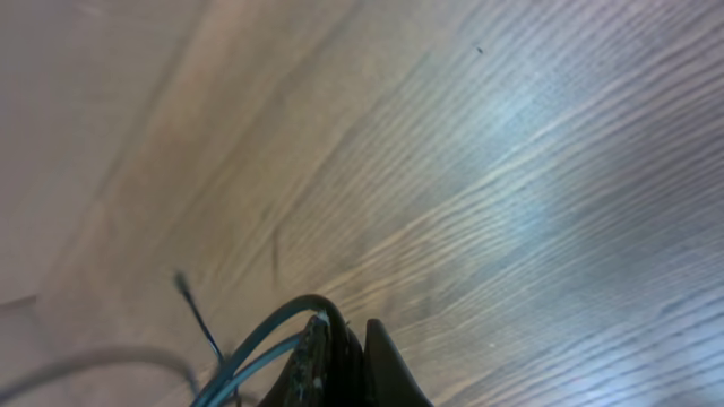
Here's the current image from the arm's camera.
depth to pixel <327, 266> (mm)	436
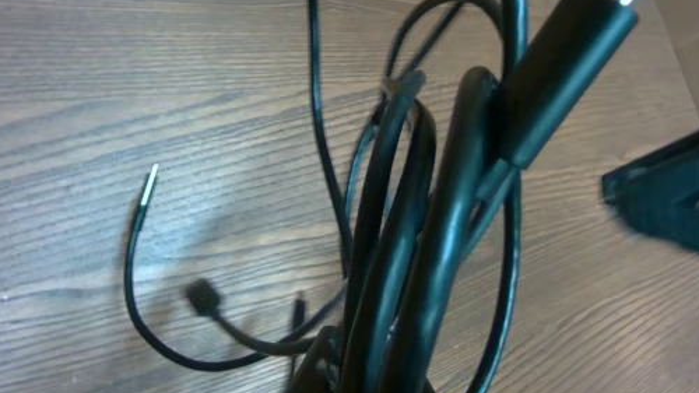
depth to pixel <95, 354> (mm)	297
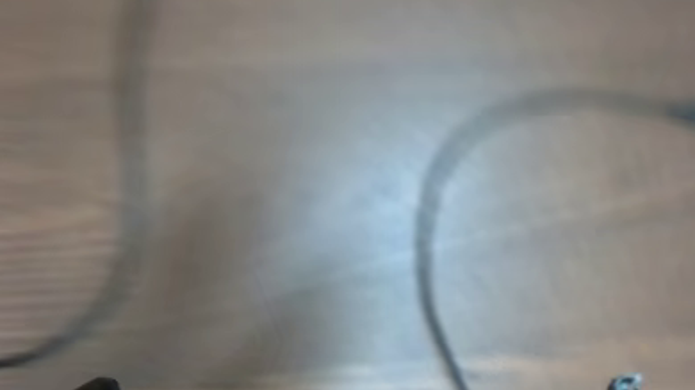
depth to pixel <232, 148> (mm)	395
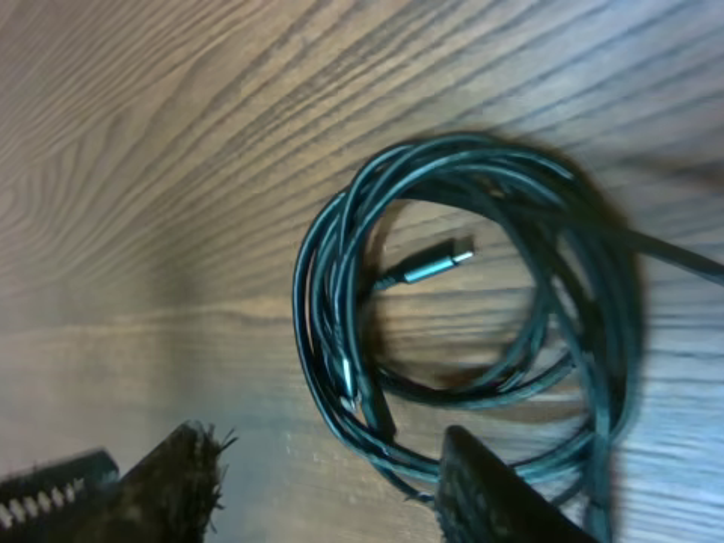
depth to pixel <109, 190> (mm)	301
